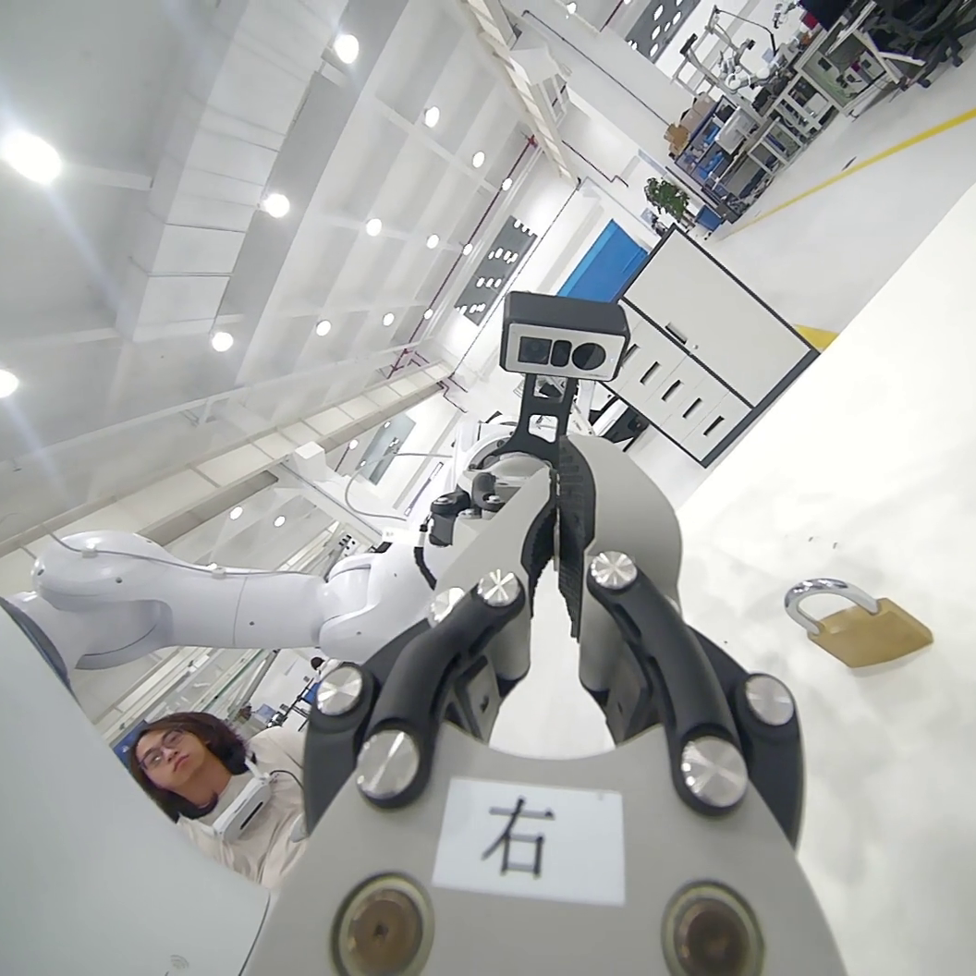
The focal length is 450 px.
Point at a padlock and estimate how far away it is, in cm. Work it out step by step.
Position in the image: (871, 633)
Opposite edges: (796, 584), (904, 656)
Size in pixels = √((904 - 796)² + (656 - 584)²) = 130 px
True size ≈ 6.2 cm
Distance = focal length × true size / size in pixels = 450 × 6.2 / 130 = 21.5 cm
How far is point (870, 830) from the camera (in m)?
0.168
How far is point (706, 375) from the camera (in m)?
2.082
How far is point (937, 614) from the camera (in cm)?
19.9
